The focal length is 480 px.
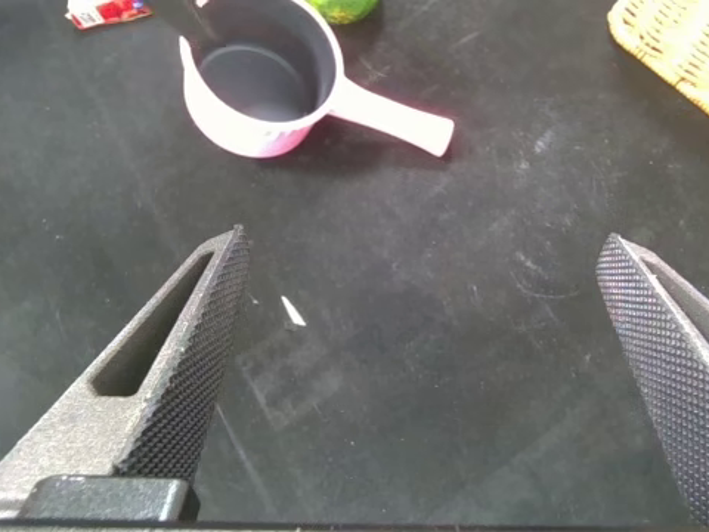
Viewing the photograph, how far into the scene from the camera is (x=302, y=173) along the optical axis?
0.31 meters

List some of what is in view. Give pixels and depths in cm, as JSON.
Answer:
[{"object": "pan", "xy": [266, 74], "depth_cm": 31.0}]

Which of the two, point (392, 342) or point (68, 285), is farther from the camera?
point (68, 285)

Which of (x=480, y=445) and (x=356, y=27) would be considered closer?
(x=480, y=445)

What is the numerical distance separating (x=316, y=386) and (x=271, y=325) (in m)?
0.04

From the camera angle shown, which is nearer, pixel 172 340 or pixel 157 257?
pixel 172 340

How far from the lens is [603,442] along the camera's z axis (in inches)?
9.02

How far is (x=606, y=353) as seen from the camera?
242mm

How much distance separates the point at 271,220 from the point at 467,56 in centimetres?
17.0

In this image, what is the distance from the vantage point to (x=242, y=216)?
310 mm

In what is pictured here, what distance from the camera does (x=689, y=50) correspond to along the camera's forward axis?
0.26 metres

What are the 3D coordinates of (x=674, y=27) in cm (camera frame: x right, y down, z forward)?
(18.1, -13.5, 25.8)

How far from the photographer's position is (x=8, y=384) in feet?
1.00

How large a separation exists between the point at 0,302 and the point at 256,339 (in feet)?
0.58

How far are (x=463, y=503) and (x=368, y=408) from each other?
66mm

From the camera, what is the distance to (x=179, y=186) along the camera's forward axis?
0.33 meters

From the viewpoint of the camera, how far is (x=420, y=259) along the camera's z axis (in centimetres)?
27.8

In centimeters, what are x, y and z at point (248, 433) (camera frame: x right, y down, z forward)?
(-5.7, 9.2, 26.5)
